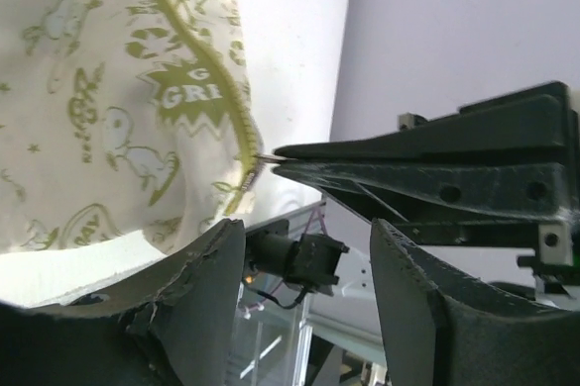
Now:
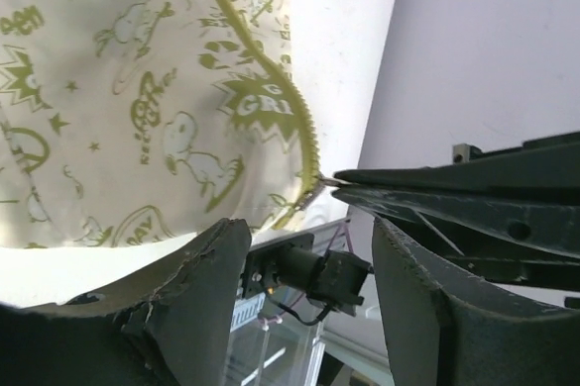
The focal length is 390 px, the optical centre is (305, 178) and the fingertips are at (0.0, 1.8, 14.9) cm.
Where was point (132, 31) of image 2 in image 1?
[63, 26]
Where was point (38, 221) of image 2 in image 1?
out of view
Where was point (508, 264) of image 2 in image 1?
[448, 227]
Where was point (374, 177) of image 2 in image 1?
[310, 152]
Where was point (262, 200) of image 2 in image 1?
[207, 190]
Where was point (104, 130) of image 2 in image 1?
[42, 130]
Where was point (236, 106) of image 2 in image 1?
[161, 99]
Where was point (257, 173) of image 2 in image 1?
[194, 165]
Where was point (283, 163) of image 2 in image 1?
[218, 150]
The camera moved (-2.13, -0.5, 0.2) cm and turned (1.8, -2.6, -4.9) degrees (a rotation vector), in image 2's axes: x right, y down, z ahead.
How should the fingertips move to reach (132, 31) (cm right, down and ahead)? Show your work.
In image 1: (63, 26)
Lens distortion: small
Corrected for the turn = (63, 26) rotated by (-1.8, 2.6, 4.9) degrees = (102, 25)
Parallax in x = 102 − 132 = -30 px
Pixels from centre = 102 − 305 = -203 px
Depth = (focal length × move right − pixels from centre × move ahead) / parallax = (390 × (-2.13) − (-203) × 0.2) / (-30) = (-830.7 − (-40.6)) / (-30) = -790.1 / (-30) = 26.3 cm
Right of the camera ≈ -11.8 cm
Down from the camera ≈ -10.0 cm
Offset = (right, down, depth) − fingertips = (-11.8, -10.0, 26.3) − (0.0, 1.8, 14.9) = (-11.8, -11.8, 11.4) cm
Would the fingertips close on that exact spot? no
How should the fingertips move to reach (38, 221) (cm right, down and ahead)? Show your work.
In image 1: out of view, so can't triangulate
Depth ≈ 23.4 cm
Right of the camera ≈ -16.3 cm
Down from the camera ≈ 2.6 cm
Offset = (right, down, depth) − fingertips = (-16.3, 2.6, 23.4) − (0.0, 1.8, 14.9) = (-16.3, 0.8, 8.5) cm
Would the fingertips close on that exact spot? no
